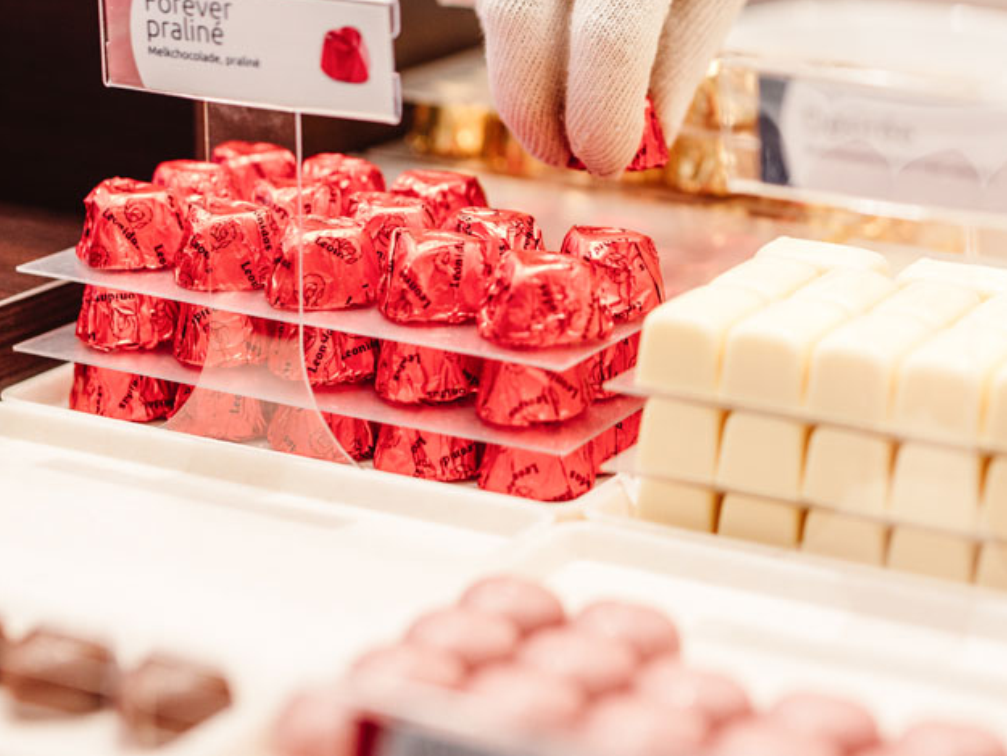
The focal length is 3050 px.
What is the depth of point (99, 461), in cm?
88.0
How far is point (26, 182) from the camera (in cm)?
107.6
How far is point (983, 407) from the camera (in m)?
0.782
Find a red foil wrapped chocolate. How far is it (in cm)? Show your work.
Pixel: (542, 303)
Opposite edges: (484, 305), (605, 308)
Size in pixels = √((605 − 484)² + (308 − 305)²) = 121 px
Actual size ≈ 3.4 cm
Distance = focal length × actual size ÷ size in pixels = 3050 × 3.4 ÷ 121 = 85.7 cm
